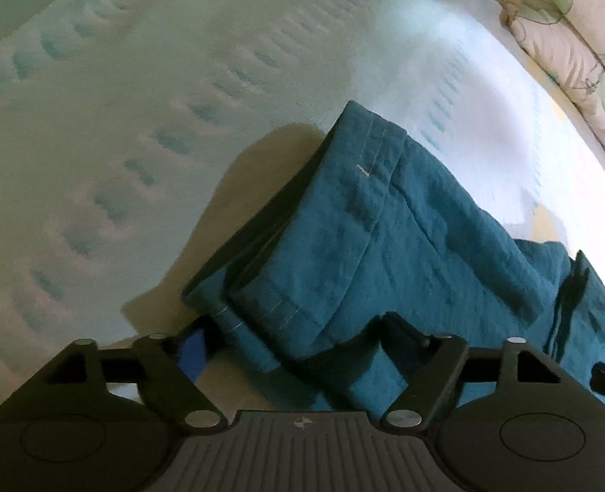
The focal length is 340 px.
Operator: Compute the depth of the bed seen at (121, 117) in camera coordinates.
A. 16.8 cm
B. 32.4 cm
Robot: A
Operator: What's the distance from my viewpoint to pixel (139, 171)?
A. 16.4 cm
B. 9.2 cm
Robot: A
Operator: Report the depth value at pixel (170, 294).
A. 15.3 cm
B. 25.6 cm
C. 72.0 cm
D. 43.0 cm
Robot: A
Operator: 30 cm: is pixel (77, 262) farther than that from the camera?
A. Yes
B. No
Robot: B
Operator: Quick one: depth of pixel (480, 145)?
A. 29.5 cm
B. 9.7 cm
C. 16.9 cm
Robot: A
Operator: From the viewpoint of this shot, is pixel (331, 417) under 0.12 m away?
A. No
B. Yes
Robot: B
